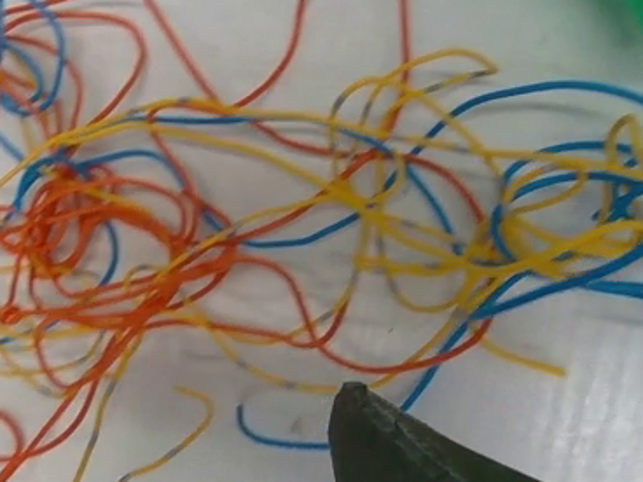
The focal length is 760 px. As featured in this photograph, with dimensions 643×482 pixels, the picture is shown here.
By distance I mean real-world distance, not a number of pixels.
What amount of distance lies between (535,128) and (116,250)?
0.12m

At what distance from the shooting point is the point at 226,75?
22.2 cm

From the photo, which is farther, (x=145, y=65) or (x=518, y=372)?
(x=145, y=65)

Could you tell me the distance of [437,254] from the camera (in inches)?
8.22

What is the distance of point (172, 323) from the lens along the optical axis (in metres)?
0.21

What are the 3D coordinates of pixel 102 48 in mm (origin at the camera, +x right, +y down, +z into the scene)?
(-68, -60, 227)

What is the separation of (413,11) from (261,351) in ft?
0.33

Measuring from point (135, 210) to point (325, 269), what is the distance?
0.06 meters

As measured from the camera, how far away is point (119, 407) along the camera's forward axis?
213 millimetres

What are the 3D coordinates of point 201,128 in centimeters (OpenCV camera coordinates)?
(-3.6, -3.3, 22.1)

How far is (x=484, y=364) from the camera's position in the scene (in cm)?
20.4

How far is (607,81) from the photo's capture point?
210 mm

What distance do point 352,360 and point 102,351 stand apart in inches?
2.88

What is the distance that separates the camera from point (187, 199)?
21.8 centimetres

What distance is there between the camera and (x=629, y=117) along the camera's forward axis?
0.21 meters

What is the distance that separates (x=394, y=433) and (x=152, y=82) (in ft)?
0.48

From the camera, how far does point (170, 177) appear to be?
220 mm

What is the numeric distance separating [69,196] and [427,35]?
111 millimetres

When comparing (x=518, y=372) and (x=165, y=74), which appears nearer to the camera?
(x=518, y=372)

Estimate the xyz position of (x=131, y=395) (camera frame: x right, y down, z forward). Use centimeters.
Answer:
(-5.6, 4.5, 21.3)
